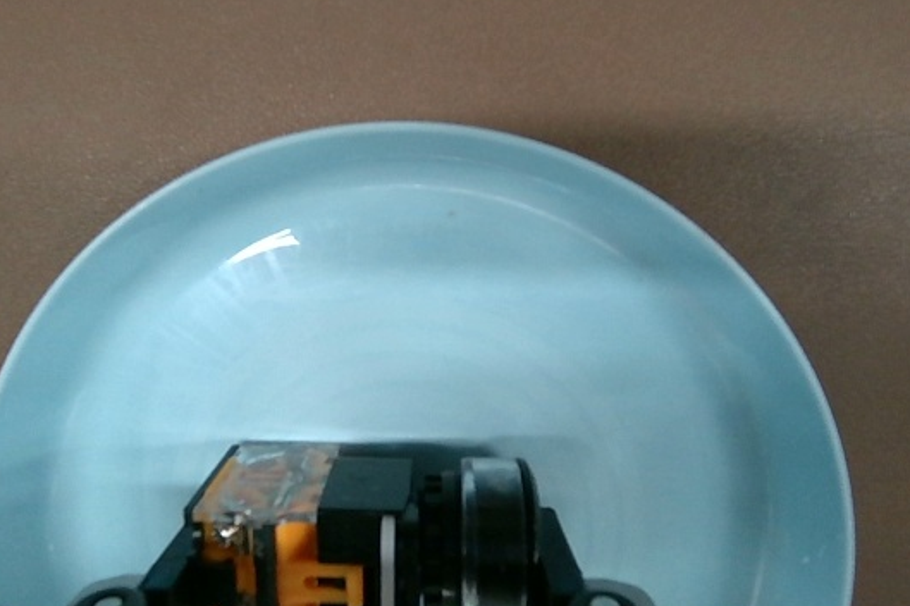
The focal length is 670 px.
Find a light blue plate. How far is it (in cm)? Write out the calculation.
Location: (379, 281)
Endpoints: (5, 363), (826, 405)
Apparent size = √((826 − 5)² + (405 − 363)²) = 822 px
Actual size ≈ 16.8 cm
Depth = focal length × actual size ÷ apparent size = 670 × 16.8 ÷ 822 = 13.7 cm
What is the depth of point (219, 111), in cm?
14.6
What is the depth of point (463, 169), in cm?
13.3
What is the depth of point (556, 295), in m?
0.140
